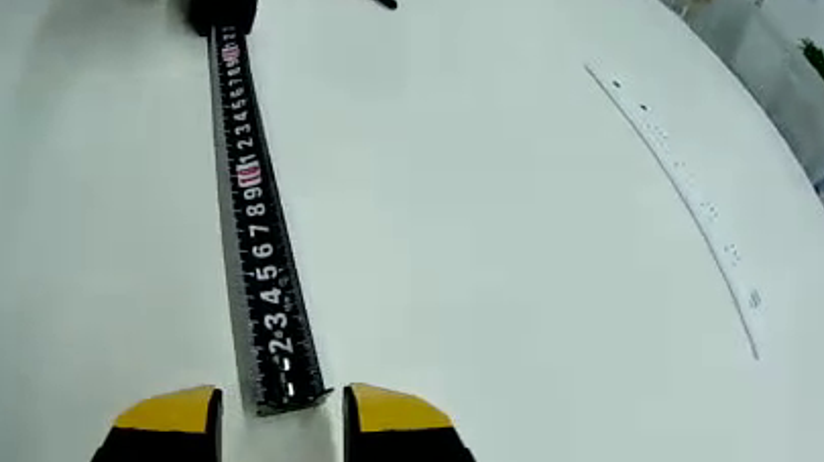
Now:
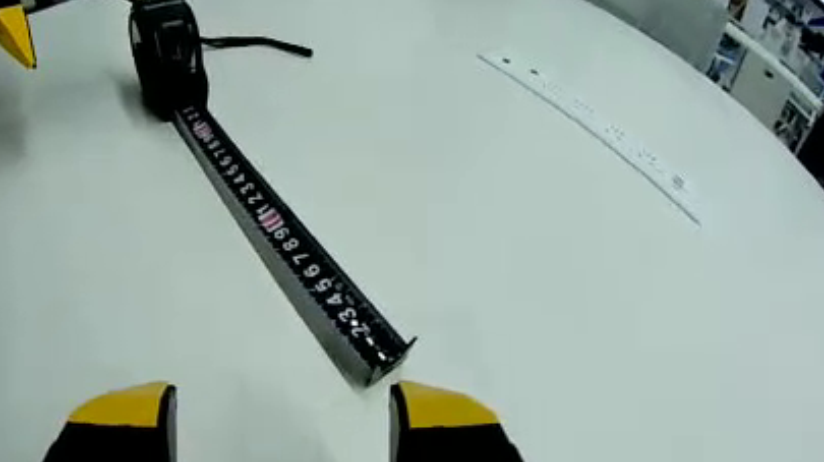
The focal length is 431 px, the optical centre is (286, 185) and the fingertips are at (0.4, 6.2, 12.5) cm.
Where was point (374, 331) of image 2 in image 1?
[295, 355]
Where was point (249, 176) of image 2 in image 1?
[251, 115]
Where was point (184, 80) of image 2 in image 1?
out of view
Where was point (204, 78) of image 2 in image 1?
out of view
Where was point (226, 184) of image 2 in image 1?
[224, 118]
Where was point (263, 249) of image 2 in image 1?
[225, 206]
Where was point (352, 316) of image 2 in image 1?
[281, 325]
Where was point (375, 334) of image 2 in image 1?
[295, 359]
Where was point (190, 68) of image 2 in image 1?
out of view
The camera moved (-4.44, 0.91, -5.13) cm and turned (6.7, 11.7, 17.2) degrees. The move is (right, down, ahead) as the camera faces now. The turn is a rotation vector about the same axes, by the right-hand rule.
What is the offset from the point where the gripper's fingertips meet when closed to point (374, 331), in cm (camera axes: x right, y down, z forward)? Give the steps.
In image 1: (295, 355)
Lens distortion: small
With the camera's turn undone = (295, 355) rotated by (-6.7, -11.7, -17.2) degrees = (267, 419)
Parallax in x = 267 - 374 = -107 px
Pixels from centre = 267 - 286 = -19 px
Depth = (focal length * move right - pixels from centre * move ahead) / parallax = (431 * (-4.44) - (-19) * (-5.13)) / (-107) = (-1913.64 - 97.47) / (-107) = -2011.11 / (-107) = 18.8 cm
Right of the camera ≈ 4.1 cm
Down from the camera ≈ 6.8 cm
From the fingertips = (right, down, depth) - fingertips = (4.1, 6.8, 18.8) - (0.4, 6.2, 12.5) = (3.7, 0.6, 6.3) cm
Between the fingers? no
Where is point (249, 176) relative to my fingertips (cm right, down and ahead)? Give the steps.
In image 1: (251, 115)
Lens distortion: small
With the camera's turn undone = (251, 115) rotated by (-6.7, -11.7, -17.2) degrees = (149, 191)
Parallax in x = 149 - 249 = -100 px
Pixels from centre = 149 - 286 = -137 px
Depth = (focal length * move right - pixels from centre * move ahead) / parallax = (431 * (-4.44) - (-137) * (-5.13)) / (-100) = (-1913.64 - 702.81) / (-100) = -2616.45 / (-100) = 26.2 cm
Right of the camera = (x - centre x) * depth / focal length = (249 - 286) * 26.2 / 431 = -2.2 cm
Down from the camera = (y - centre y) * depth / focal length = (176 - 185) * 26.2 / 431 = -0.5 cm
From the fingertips = (right, down, depth) - fingertips = (-2.2, -0.5, 26.2) - (0.4, 6.2, 12.5) = (-2.6, -6.7, 13.7) cm
Between the fingers? no
